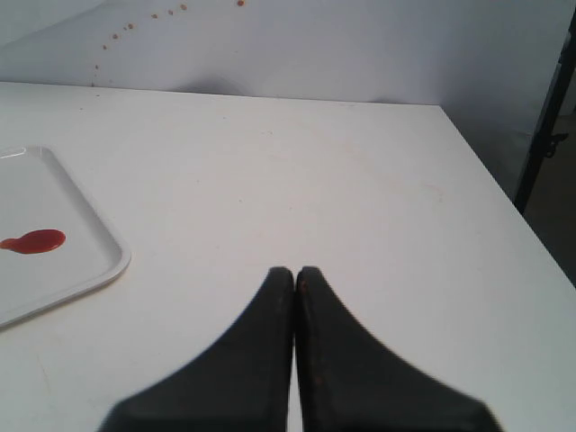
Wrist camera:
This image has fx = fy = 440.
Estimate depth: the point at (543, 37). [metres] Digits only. 0.652
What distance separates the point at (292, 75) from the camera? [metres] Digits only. 0.692
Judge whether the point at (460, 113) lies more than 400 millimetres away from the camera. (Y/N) Y
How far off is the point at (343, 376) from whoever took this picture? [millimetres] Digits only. 65
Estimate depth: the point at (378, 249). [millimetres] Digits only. 412
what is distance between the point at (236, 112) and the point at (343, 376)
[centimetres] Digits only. 61.3
